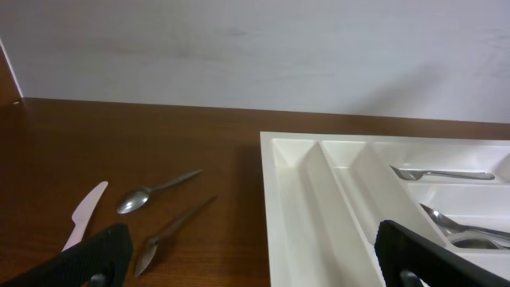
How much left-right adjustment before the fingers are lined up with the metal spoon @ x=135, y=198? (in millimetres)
Left 152 millimetres.
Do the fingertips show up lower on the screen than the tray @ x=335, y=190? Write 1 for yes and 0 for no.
1.
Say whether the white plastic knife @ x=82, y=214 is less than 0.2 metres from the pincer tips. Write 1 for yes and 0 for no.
0
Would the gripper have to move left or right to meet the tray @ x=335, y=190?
Right.
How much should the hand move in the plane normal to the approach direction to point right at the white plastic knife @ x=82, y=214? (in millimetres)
Left 212 millimetres; down 144 millimetres.
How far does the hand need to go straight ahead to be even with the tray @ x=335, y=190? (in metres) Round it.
0.20 metres.
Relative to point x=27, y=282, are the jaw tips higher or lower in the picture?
Higher.
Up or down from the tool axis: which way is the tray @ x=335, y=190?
Down.
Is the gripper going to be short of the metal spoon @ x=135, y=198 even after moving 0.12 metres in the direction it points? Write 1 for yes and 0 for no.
1
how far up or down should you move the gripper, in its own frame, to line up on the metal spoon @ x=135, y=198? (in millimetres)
Down 134 millimetres.
